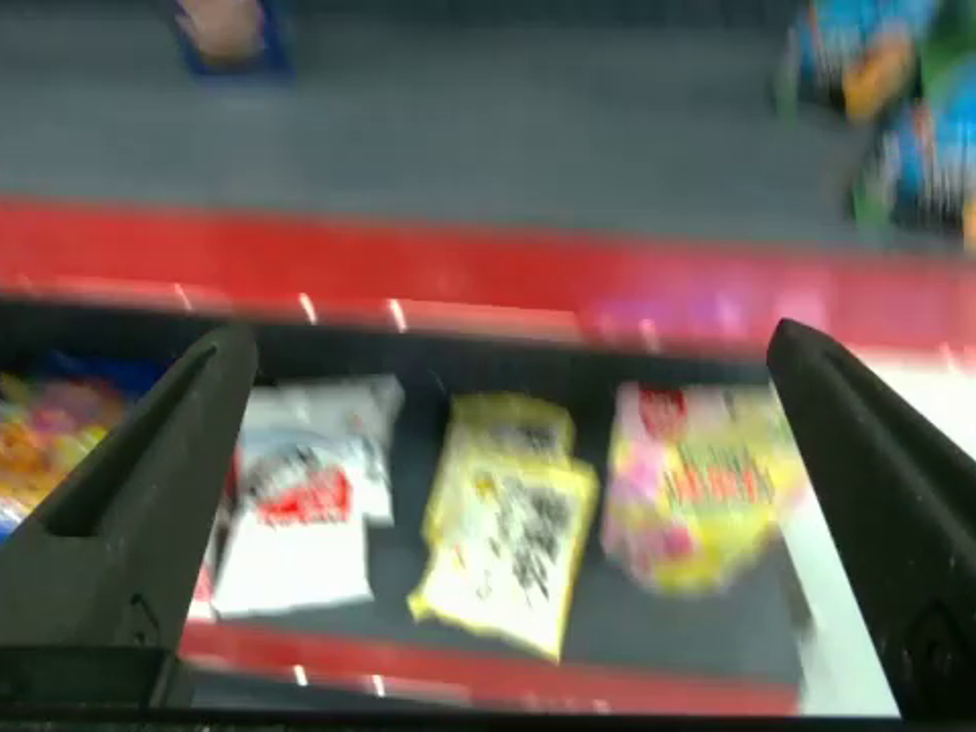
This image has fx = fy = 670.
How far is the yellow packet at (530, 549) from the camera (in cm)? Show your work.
Physical size ≈ 12.4 cm
Opposite edges: (446, 525), (579, 564)
Size in the image = √((579 − 446)² + (564 − 525)²) = 139 px
Depth = focal length × physical size / size in the image = 670 × 12.4 / 139 = 59.8 cm
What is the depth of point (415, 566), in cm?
61.8
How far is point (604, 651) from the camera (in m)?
0.566
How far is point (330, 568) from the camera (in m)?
0.598
